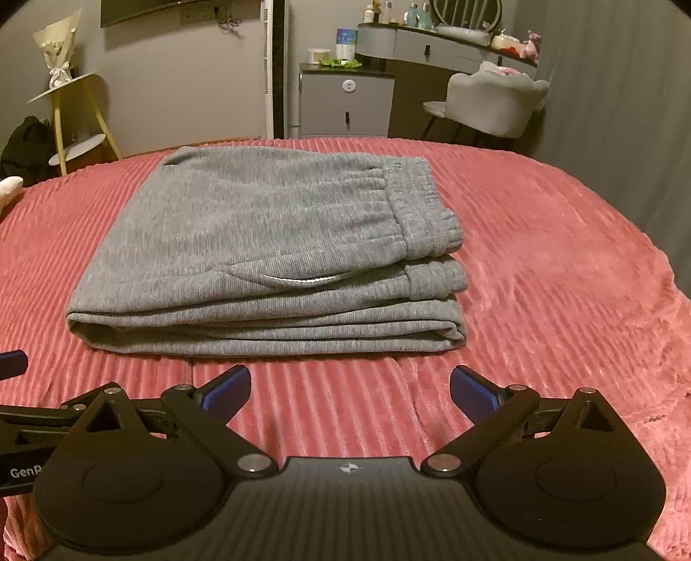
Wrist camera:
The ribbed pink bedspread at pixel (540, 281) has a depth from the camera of 0.368 metres.
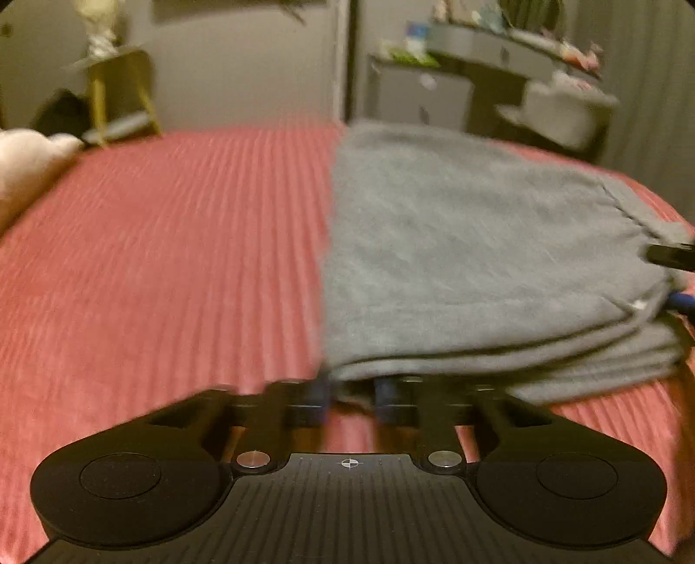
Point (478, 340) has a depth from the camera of 0.119 metres.
